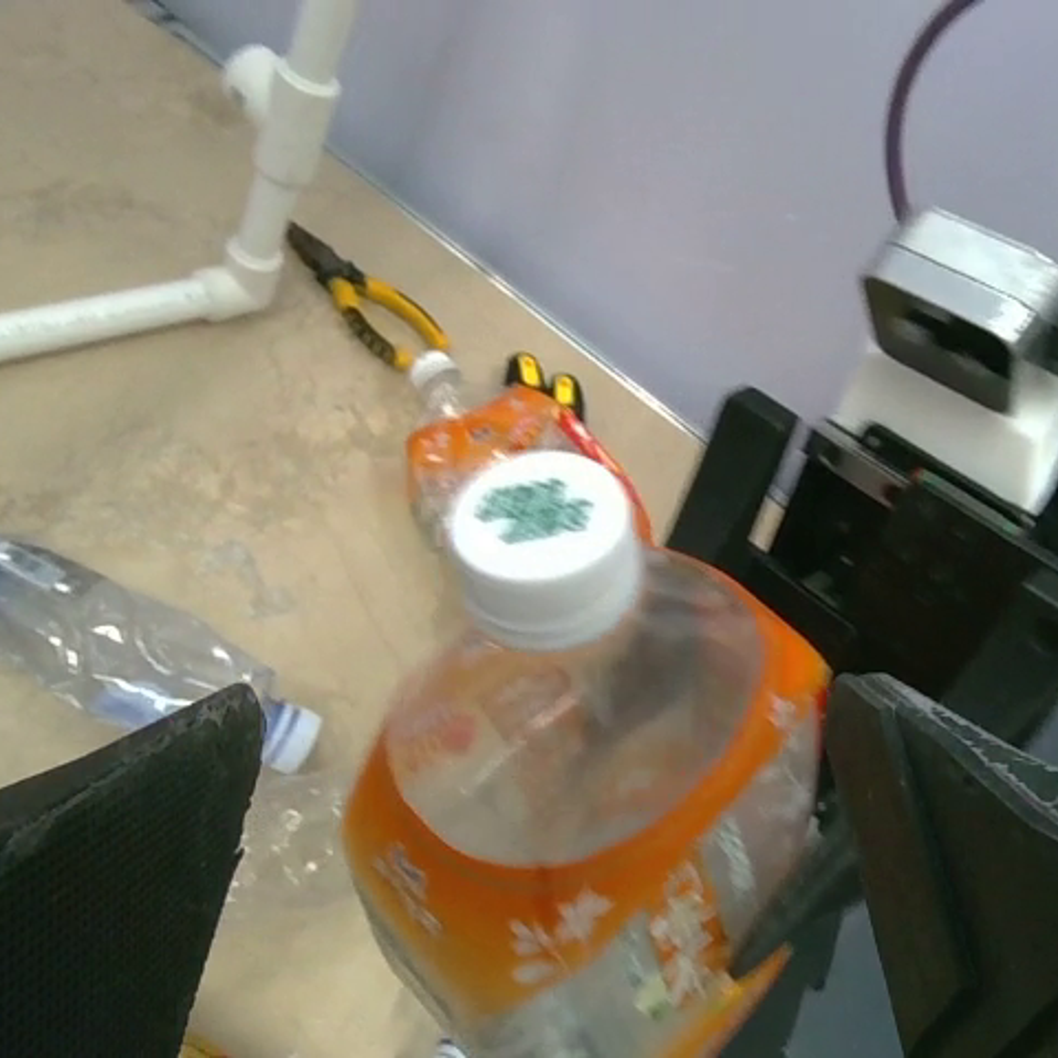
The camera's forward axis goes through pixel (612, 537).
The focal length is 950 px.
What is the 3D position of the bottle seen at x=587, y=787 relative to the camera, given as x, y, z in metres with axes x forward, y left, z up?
0.167, 0.004, -0.044
